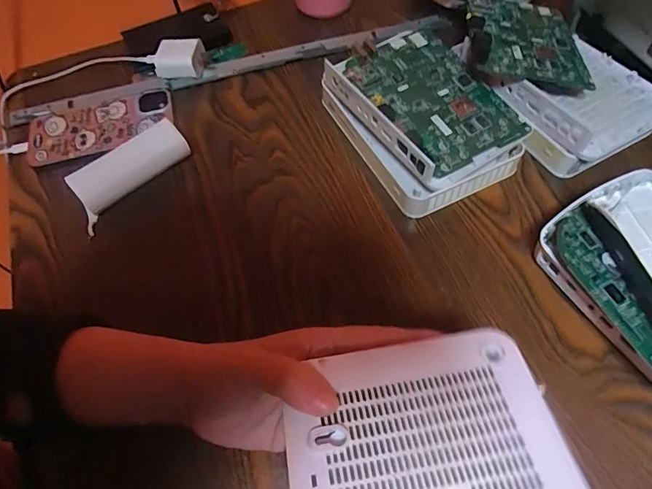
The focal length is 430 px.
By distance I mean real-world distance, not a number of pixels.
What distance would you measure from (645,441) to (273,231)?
29.8 cm

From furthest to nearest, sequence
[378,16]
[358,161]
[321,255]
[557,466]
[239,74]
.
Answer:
[378,16]
[239,74]
[358,161]
[321,255]
[557,466]

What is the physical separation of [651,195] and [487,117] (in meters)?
0.14

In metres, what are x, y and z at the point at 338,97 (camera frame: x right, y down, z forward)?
(0.011, -0.135, 0.396)

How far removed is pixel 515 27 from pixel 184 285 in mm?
383

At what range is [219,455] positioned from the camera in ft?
0.91

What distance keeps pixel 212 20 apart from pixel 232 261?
0.27 m

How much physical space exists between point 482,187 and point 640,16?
204 mm

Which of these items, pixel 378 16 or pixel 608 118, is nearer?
pixel 608 118

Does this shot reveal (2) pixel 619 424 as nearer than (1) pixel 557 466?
No

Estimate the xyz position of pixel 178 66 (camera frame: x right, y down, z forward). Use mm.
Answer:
(-146, -176, 425)

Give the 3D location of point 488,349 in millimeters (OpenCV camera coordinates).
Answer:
(79, 51, 210)

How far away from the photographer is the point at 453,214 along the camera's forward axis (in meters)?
0.36

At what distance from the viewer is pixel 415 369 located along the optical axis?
0.21 m

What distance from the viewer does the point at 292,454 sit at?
0.602 feet

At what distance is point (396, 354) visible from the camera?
21.3cm

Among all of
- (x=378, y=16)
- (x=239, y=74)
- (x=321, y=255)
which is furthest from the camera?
(x=378, y=16)

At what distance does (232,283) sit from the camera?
34.6 centimetres

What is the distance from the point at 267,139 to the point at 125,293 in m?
0.18

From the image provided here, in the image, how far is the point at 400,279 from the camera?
0.33m

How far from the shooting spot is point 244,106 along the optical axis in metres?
0.43

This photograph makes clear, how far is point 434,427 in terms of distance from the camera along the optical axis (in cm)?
19.1

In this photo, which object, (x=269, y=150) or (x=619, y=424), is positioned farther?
(x=269, y=150)
